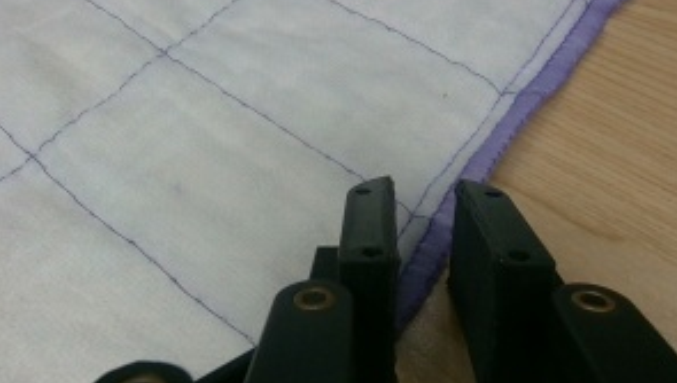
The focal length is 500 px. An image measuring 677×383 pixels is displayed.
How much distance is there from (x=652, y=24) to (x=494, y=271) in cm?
12.3

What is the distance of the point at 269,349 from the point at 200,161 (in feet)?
0.252

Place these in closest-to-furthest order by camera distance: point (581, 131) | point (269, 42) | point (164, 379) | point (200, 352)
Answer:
point (164, 379), point (200, 352), point (581, 131), point (269, 42)

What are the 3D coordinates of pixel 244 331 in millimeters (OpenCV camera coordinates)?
(-19, 29, 104)

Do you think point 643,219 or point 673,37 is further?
point 673,37

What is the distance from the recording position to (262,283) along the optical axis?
0.110m

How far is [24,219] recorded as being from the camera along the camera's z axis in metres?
0.123

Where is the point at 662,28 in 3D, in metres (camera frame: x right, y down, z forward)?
(0.098, -0.050, 0.145)

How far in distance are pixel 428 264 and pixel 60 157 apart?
3.84 inches

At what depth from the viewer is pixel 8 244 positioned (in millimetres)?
120

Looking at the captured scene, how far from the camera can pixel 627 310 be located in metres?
0.063

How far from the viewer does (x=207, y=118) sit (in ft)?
0.441

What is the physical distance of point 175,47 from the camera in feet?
0.488

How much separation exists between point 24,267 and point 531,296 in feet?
0.357

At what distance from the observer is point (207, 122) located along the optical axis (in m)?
0.134

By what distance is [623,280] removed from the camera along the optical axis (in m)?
0.106

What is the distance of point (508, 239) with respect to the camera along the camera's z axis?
2.94 inches

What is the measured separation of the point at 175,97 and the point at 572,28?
0.117 metres

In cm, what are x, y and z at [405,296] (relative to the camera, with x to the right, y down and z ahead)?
(1.3, 2.1, 9.8)

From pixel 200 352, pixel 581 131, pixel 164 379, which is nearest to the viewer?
pixel 164 379

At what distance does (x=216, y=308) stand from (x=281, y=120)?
0.051m

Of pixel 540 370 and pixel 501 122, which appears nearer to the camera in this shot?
pixel 540 370

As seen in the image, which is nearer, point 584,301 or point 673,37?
point 584,301
